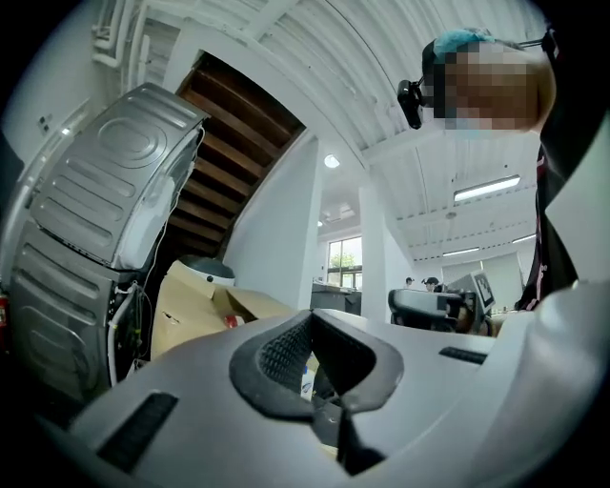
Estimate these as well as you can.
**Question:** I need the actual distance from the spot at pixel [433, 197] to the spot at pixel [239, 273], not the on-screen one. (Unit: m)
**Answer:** 3.15 m

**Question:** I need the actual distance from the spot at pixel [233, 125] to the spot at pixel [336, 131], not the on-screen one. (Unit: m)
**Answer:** 0.97 m

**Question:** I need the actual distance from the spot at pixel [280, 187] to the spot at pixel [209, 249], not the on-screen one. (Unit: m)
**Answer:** 1.39 m

